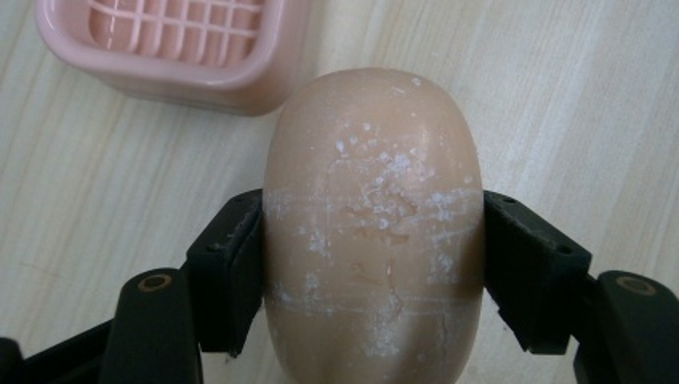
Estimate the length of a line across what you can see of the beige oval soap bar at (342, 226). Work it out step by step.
Real size ≈ 5.2 cm
Opposite edges: (265, 226), (482, 226)
Size in the image = 482 - 265 = 217 px
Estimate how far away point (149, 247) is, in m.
0.15
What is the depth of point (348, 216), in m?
0.07
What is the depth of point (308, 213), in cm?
7.6
